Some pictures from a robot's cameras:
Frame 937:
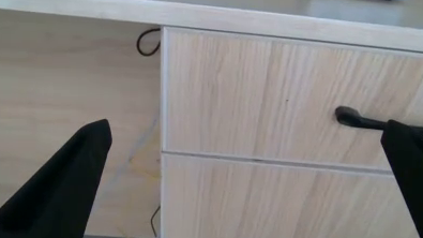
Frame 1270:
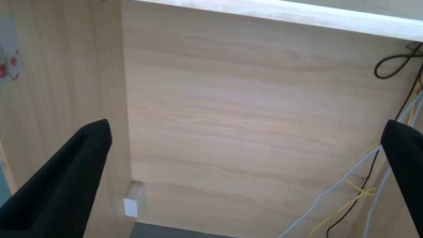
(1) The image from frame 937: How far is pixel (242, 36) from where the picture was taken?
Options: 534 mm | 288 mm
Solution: 288 mm
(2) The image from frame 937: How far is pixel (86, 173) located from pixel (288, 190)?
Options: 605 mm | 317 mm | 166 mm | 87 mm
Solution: 317 mm
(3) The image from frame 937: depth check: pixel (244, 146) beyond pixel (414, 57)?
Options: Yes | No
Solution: Yes
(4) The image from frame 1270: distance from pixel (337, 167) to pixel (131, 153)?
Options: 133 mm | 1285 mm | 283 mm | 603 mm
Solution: 603 mm
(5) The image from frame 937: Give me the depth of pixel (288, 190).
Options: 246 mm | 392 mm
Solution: 392 mm
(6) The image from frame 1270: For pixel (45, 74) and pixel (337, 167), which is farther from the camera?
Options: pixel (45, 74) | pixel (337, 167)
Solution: pixel (337, 167)
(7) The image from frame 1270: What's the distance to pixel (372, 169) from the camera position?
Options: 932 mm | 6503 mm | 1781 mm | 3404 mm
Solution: 932 mm
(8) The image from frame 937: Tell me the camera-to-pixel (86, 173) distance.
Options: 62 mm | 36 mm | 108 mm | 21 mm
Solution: 108 mm
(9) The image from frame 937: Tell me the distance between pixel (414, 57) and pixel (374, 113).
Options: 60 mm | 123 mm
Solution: 60 mm
